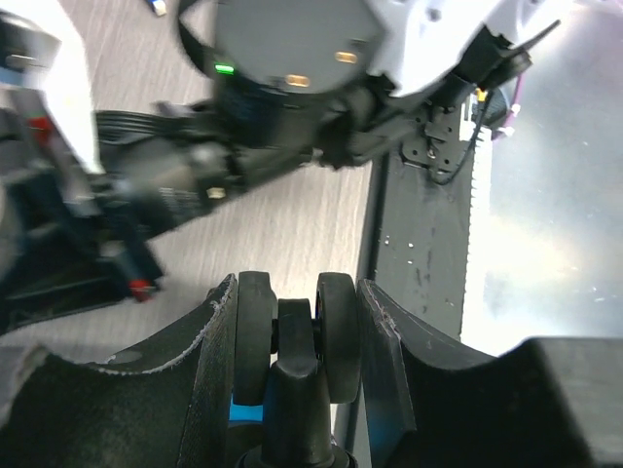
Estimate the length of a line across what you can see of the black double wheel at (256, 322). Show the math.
Actual size ≈ 4.6 cm
Opposite edges: (252, 406), (259, 272)
Size in the image = sqrt((259 - 252)^2 + (406 - 272)^2) = 134 px
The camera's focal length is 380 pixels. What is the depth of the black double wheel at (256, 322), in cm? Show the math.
Distance = focal length * actual size / size in the image = 380 * 4.6 / 134 = 13.0 cm
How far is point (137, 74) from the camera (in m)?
0.367
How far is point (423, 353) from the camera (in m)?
0.075
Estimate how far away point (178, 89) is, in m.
0.375
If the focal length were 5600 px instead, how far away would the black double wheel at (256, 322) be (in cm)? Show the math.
Distance = focal length * actual size / size in the image = 5600 * 4.6 / 134 = 192.2 cm
